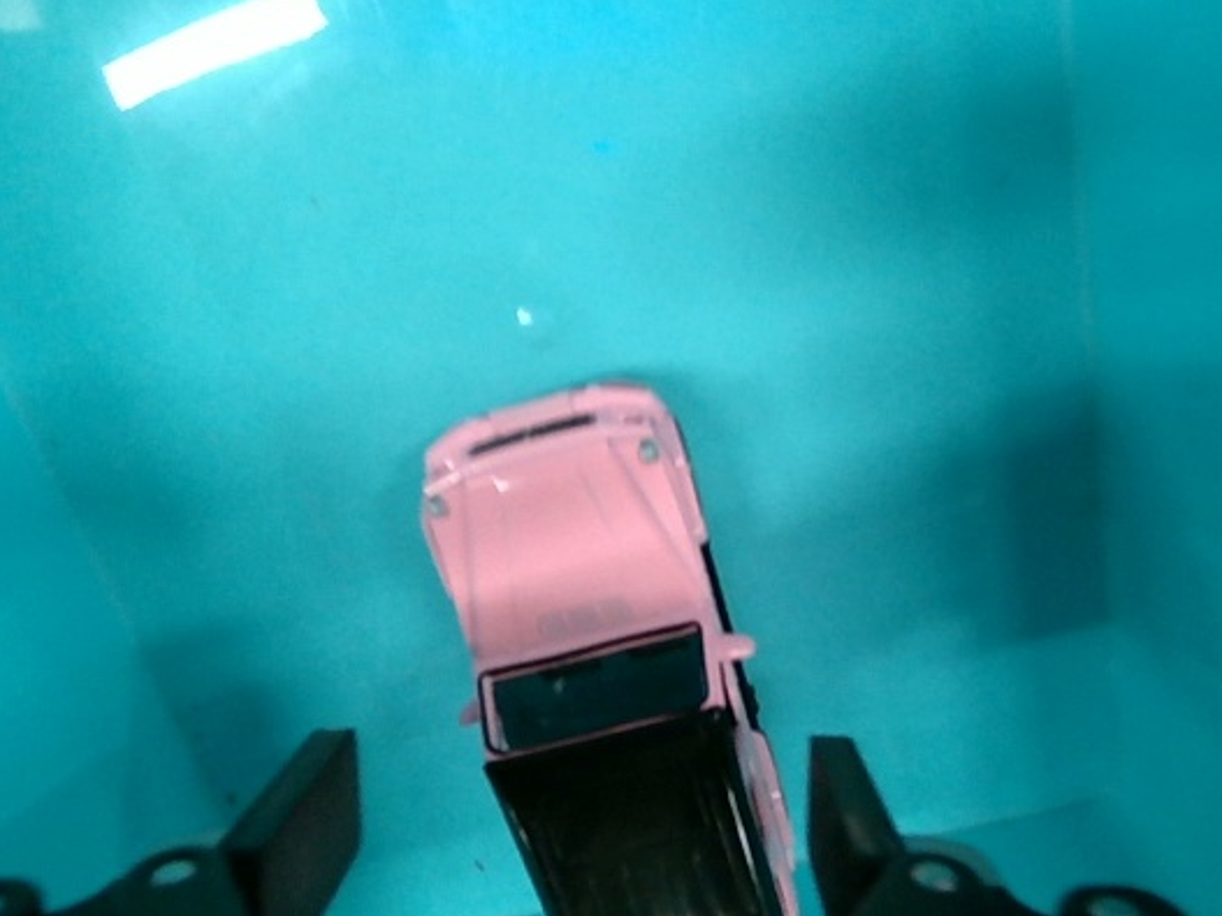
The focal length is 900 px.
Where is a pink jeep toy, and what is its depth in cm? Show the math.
Pixel: (631, 771)
Endpoints: (483, 728), (742, 673)
Span in pixels = √((742 - 483)² + (728 - 673)²) = 265 px
True span ≈ 4.9 cm
Depth = focal length · true span / span in pixels = 900 · 4.9 / 265 = 16.6 cm
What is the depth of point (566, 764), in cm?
16.0
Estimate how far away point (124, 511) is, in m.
0.196
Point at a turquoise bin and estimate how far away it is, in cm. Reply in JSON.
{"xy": [965, 193], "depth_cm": 17.9}
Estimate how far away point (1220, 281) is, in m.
0.143
